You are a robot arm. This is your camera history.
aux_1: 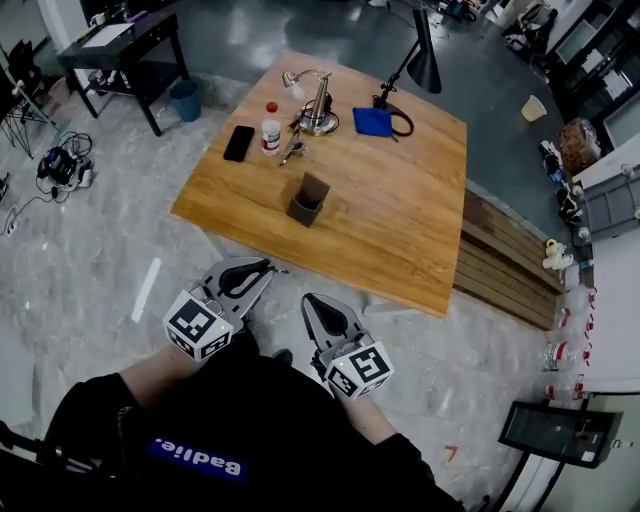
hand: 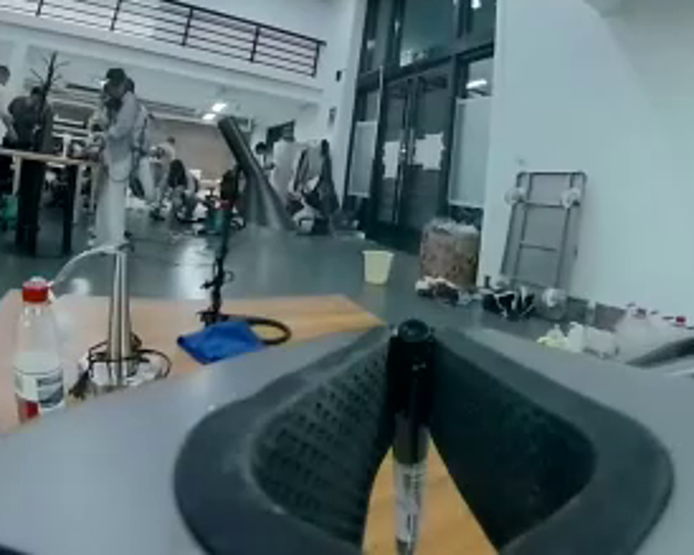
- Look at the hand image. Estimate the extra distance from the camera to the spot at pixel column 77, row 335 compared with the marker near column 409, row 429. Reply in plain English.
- My estimate is 2.2 ft.
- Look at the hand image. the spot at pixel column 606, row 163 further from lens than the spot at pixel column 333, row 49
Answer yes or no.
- no
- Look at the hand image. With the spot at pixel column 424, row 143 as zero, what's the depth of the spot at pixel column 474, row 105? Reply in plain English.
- Estimated -2.4 ft.
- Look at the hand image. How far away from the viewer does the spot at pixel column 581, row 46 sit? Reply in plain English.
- Maybe 7.3 ft.
